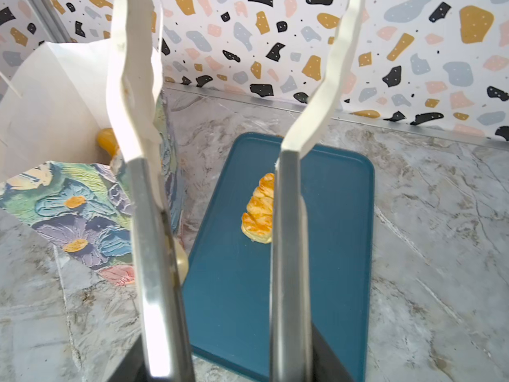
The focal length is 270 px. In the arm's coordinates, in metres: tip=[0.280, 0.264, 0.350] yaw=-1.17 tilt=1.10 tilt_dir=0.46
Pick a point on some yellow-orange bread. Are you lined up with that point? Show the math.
Yellow-orange bread: pixel (256, 220)
Spot straight below the gripper: (256, 373)
Error right in the picture ≈ 0.013 m
Error up in the picture ≈ 0.184 m
Picture right, in the arm's axes = (cos(yaw), sin(yaw)) = (cos(-1.17), sin(-1.17)) = (0.390, -0.921)
Picture up, in the arm's axes = (-sin(yaw), cos(yaw)) = (0.921, 0.390)
Move = error right · picture right + error up · picture up = 0.013 · (0.390, -0.921) + 0.184 · (0.921, 0.390) = (0.175, 0.060) m
Target = tip + move = (0.280, 0.264) + (0.175, 0.060) = (0.455, 0.324) m
Length of the move = √(0.175² + 0.060²) = 0.185 m
Lined up (within 0.02 m)? 0.185 ≥ 0.02, so no
